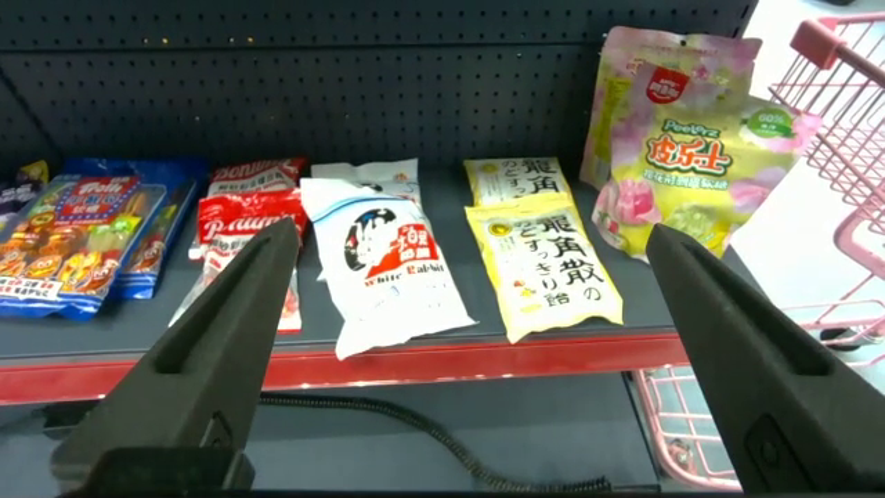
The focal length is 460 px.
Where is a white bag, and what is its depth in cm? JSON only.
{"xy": [392, 284], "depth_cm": 38.1}
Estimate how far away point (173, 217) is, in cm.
47.0
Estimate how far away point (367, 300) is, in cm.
37.7
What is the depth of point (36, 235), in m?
0.429
